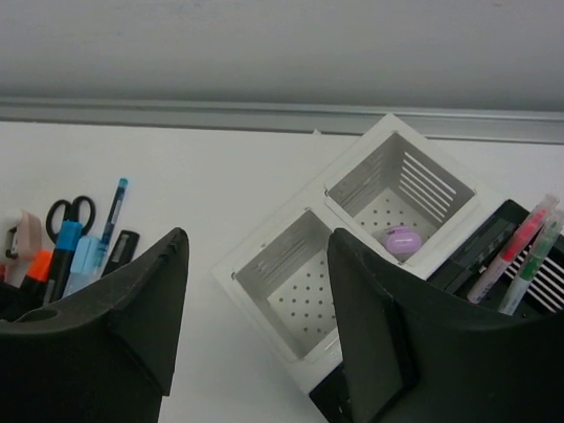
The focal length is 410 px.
After a quarter turn clockwise, is the pink pen at (528, 228) above or below the black scissors at (71, 208)?
a) above
b) below
b
If a depth image from this camera shows near things brighter, would the pink pen at (528, 228) appear darker than the black scissors at (71, 208)?
a) no
b) yes
a
To shove the black scissors at (71, 208) toward the middle of the image, which side of it do you press on, left or right?
a) right
b) left
b
